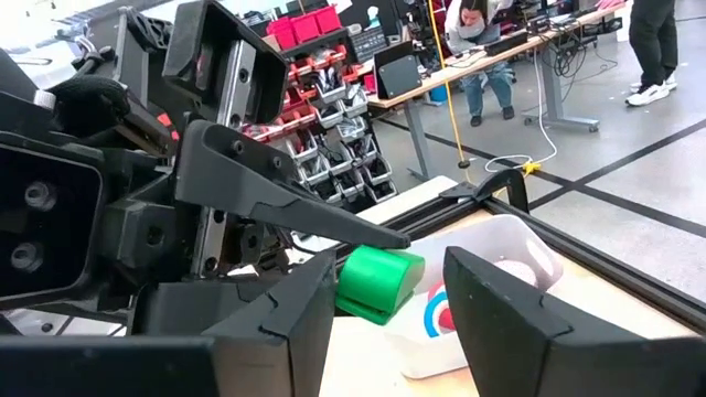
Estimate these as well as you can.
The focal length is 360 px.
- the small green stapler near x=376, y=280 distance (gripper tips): 11 mm
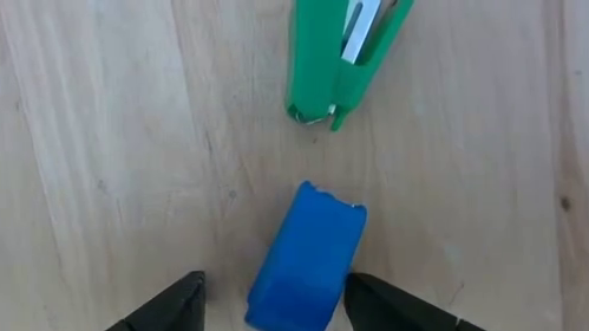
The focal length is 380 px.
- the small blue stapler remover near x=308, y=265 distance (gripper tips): 23 mm
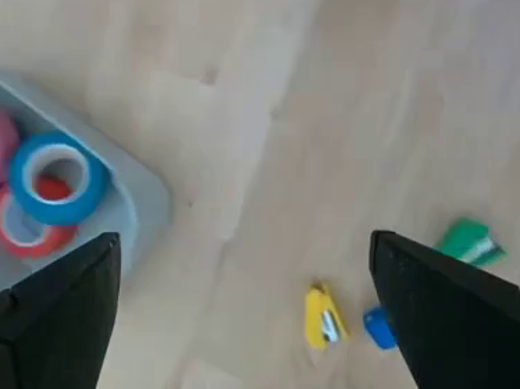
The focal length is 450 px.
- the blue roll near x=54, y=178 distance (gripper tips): 253 mm
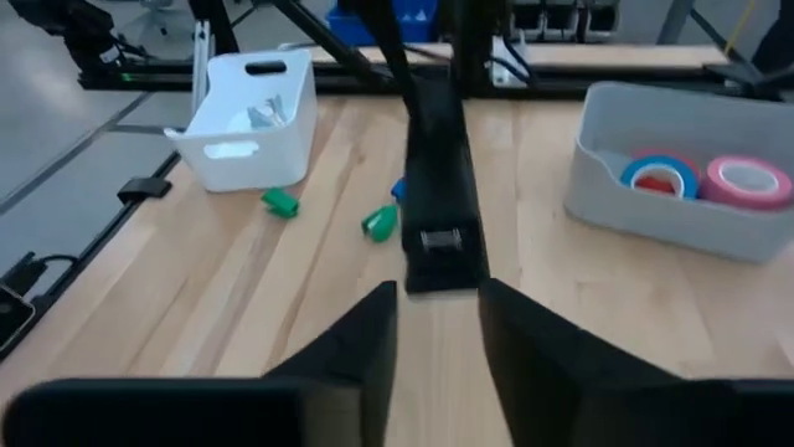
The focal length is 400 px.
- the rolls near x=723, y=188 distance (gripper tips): 359 mm
